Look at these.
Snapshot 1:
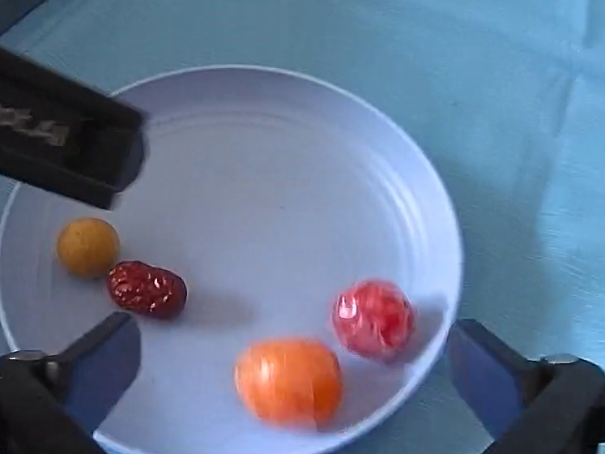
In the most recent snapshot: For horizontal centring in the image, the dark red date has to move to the right.
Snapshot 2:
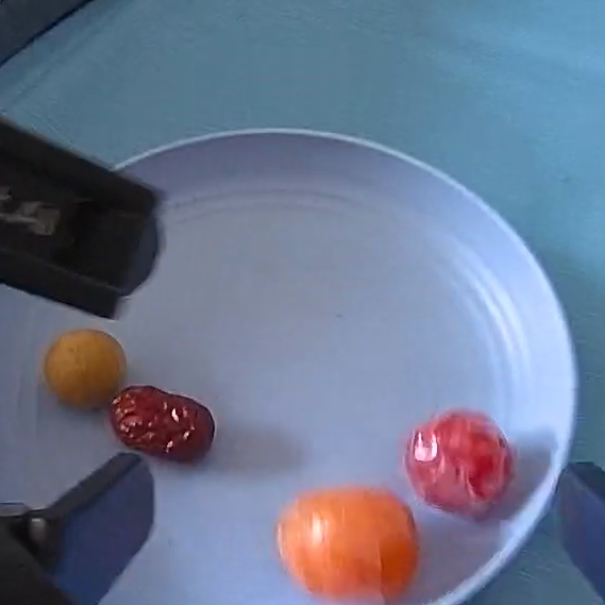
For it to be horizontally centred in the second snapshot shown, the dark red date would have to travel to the right.
